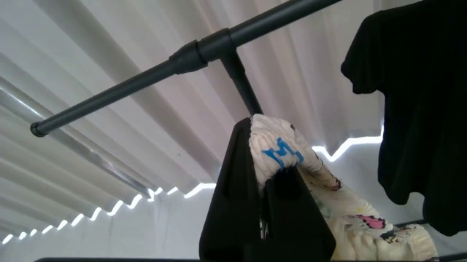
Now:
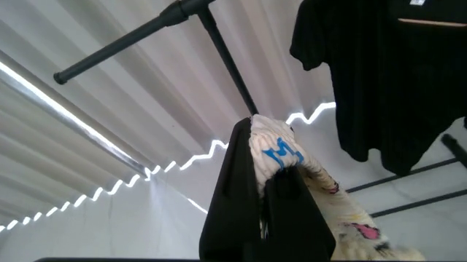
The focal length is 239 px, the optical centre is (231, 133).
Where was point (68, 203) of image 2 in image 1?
[65, 222]
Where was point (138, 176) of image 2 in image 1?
[140, 196]
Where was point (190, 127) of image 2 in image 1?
[198, 153]
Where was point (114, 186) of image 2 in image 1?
[114, 207]
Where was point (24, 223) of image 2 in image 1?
[20, 238]
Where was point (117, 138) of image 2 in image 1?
[120, 161]
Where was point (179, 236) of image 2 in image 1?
out of view
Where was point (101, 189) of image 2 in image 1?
[99, 209]
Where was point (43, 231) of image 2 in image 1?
[36, 250]
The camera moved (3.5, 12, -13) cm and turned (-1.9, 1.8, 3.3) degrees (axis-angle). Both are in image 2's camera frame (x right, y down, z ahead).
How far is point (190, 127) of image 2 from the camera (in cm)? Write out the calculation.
In image 1: (198, 153)
Lens distortion: small
With the camera's turn undone = (198, 153) rotated by (1.9, -1.8, -3.3) degrees = (191, 147)
Parallax in y = 147 − 127 = 20 px
Pixels from centre = 147 − 133 = 14 px
Depth = (focal length × move down − pixels from centre × move ahead) / parallax = (239 × 12 − 14 × (-13)) / 20 = (2868 − (-182)) / 20 = 3050 / 20 = 152.5 cm
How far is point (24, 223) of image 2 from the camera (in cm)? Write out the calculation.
In image 1: (20, 238)
Lens distortion: small
With the camera's turn undone = (20, 238) rotated by (1.9, -1.8, -3.3) degrees = (16, 244)
Parallax in y = 244 − 223 = 21 px
Pixels from centre = 244 − 133 = 111 px
Depth = (focal length × move down − pixels from centre × move ahead) / parallax = (239 × 12 − 111 × (-13)) / 21 = (2868 − (-1443)) / 21 = 4311 / 21 = 205.3 cm
